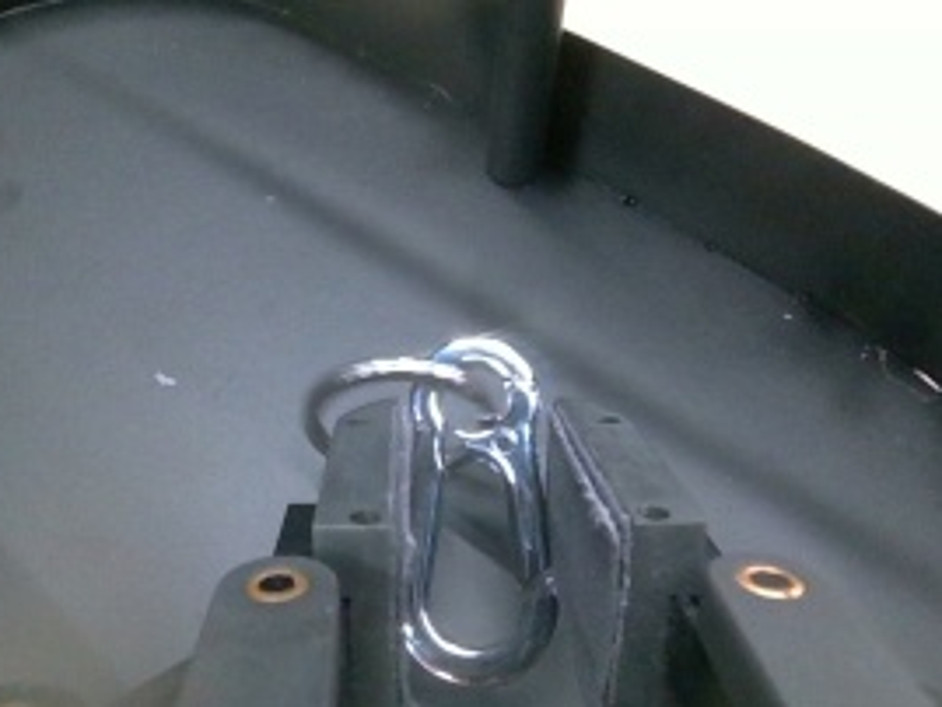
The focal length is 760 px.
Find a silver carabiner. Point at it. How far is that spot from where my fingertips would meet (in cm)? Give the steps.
Where the fingertips would meet: pixel (468, 463), depth ≈ 11.2 cm
Silver carabiner: pixel (499, 446), depth ≈ 10.2 cm
Ahead = object depth - fingertip depth = 10.2 - 11.2 = -1.0 cm
Right of the fingertips ≈ 0.3 cm
Down from the fingertips ≈ -0.3 cm
Total distance = √(ahead² + right² + down²) = √((-1.0)² + 0.3² + (-0.3)²) = 1.1 cm
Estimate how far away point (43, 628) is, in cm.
12.3
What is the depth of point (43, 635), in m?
0.122
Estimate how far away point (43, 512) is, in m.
0.132
